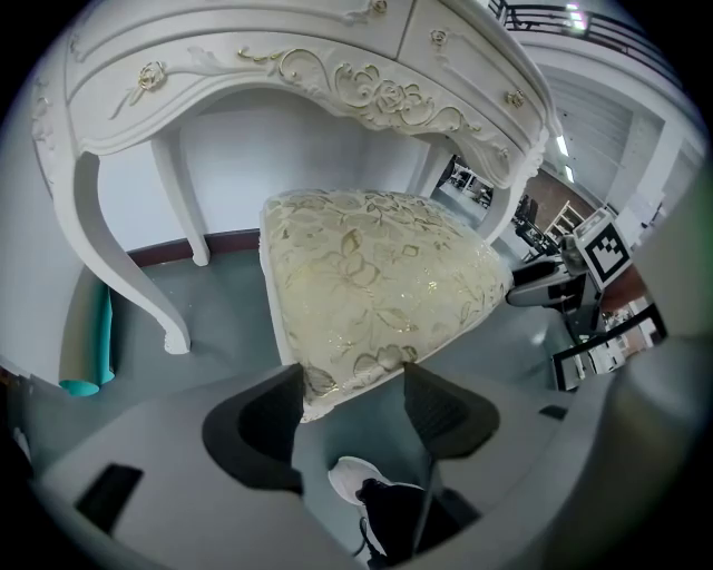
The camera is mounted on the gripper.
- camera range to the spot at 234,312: 20.2 in
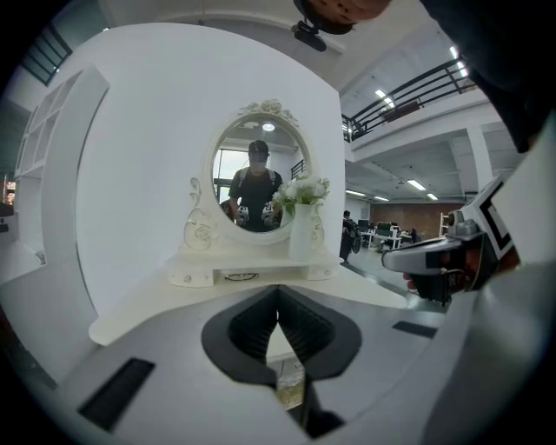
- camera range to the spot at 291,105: 21.3 in
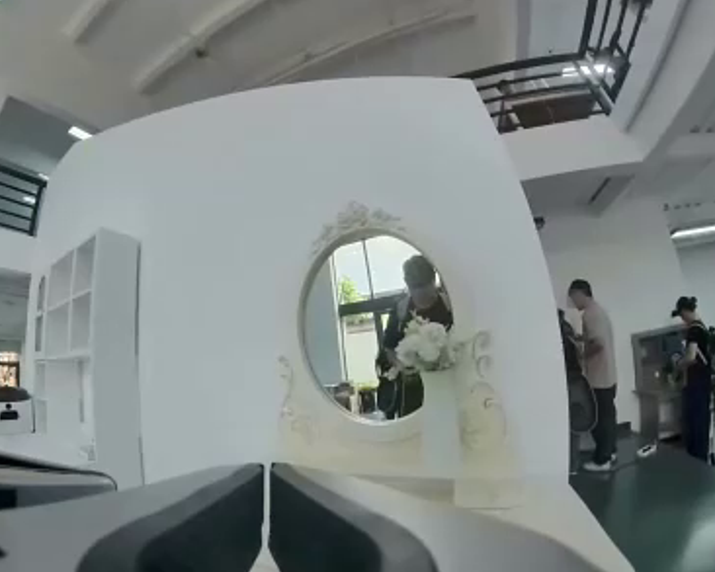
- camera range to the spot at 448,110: 37.0 in
